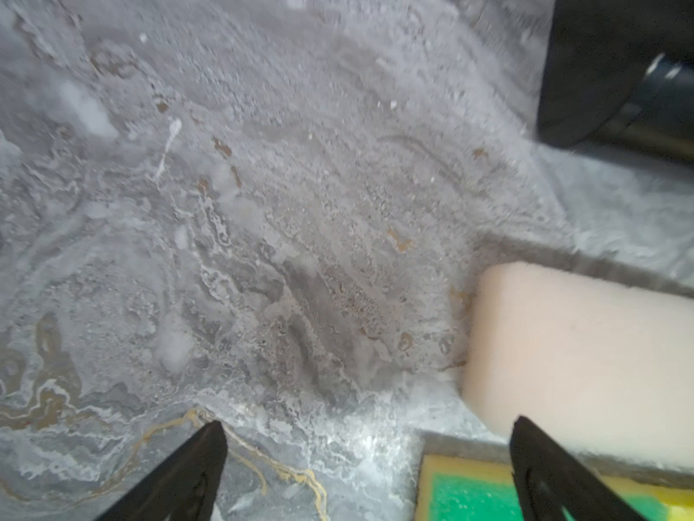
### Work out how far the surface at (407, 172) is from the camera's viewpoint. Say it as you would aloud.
Six inches.

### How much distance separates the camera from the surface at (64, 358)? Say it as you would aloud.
Six inches.

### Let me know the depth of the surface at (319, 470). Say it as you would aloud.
Five inches.

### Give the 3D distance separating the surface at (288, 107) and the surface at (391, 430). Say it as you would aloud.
Six inches.

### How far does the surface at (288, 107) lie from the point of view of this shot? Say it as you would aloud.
Six inches.

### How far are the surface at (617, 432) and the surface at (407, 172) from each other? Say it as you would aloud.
Six inches.

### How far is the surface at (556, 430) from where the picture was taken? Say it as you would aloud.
Five inches.

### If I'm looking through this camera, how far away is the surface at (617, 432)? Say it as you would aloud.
Five inches.

